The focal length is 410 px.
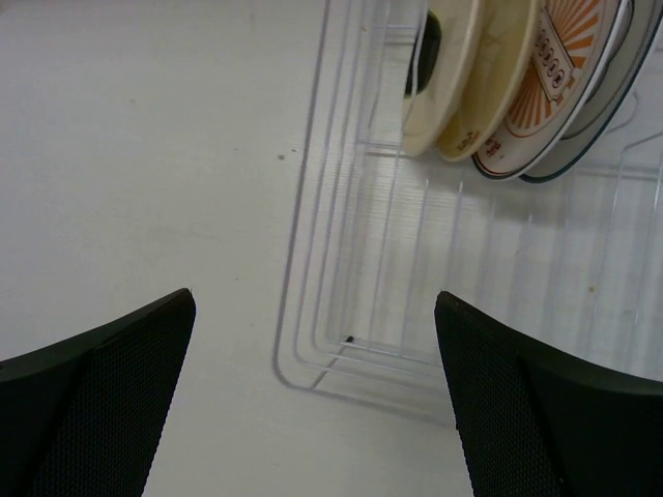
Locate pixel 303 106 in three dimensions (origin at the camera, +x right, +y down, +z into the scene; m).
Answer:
(-0.030, -0.156, 0.426)

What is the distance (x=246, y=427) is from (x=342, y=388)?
0.393 feet

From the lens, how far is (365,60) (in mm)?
409

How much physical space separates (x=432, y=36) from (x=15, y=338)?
0.619 metres

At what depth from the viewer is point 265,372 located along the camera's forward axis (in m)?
0.435

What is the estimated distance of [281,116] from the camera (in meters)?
0.433

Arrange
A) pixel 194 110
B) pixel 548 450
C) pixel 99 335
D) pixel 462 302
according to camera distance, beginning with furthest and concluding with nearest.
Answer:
pixel 194 110, pixel 462 302, pixel 99 335, pixel 548 450

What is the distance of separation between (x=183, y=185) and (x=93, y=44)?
228mm

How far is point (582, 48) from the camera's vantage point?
0.240 metres

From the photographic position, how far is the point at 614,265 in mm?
348

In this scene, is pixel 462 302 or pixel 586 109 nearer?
pixel 462 302

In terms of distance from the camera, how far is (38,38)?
20.66 inches

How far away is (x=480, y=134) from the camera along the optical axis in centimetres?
30.0

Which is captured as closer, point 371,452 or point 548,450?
point 548,450

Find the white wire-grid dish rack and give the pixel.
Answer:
(300, 259)

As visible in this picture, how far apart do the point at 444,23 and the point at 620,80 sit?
0.174m

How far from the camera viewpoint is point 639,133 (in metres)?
0.344

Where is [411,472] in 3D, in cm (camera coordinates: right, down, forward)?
(7.8, 21.3, 39.3)
